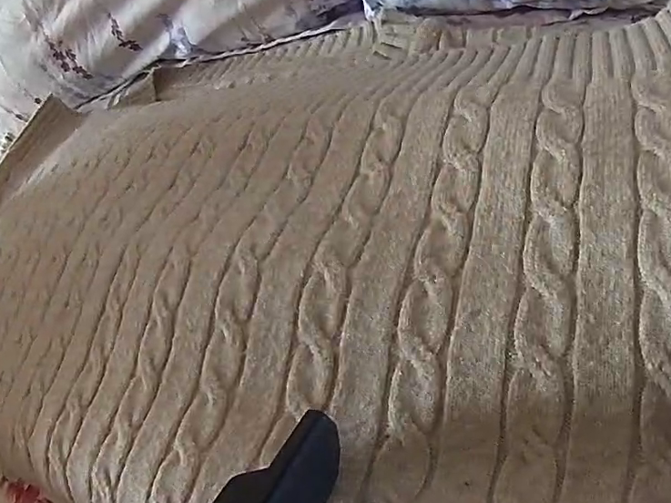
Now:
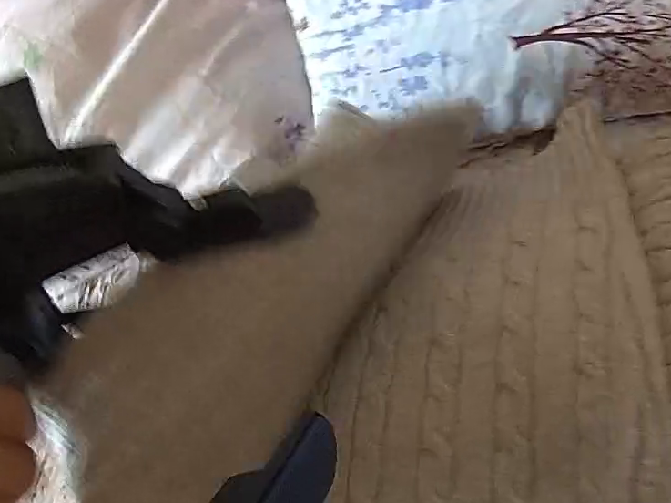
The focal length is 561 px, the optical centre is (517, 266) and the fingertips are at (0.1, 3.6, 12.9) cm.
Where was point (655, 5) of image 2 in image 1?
out of view
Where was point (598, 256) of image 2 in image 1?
out of view
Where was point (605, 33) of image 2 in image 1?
out of view
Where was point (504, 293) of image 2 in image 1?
[637, 166]
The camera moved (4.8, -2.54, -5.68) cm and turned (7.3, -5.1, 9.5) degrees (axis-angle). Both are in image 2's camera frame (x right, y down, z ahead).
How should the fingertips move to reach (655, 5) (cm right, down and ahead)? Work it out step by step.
Match in image 1: out of view, so can't triangulate
Depth by eye ≈ 21.8 cm
Right of the camera ≈ 6.0 cm
Down from the camera ≈ -11.3 cm
From the fingertips = (right, down, depth) − fingertips = (6.0, -11.3, 21.8) − (0.1, 3.6, 12.9) = (5.9, -14.9, 8.9) cm
Between the fingers? no
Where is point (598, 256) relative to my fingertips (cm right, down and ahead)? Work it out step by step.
Match in image 1: out of view, so can't triangulate
Depth by eye ≈ 20.2 cm
Right of the camera = (x − centre x) × depth ÷ focal length = (598 − 517) × 20.2 ÷ 561 = 2.9 cm
Down from the camera = (y − centre y) × depth ÷ focal length = (256 − 266) × 20.2 ÷ 561 = -0.4 cm
From the fingertips = (right, down, depth) − fingertips = (2.9, -0.4, 20.2) − (0.1, 3.6, 12.9) = (2.8, -4.0, 7.3) cm
Between the fingers? no
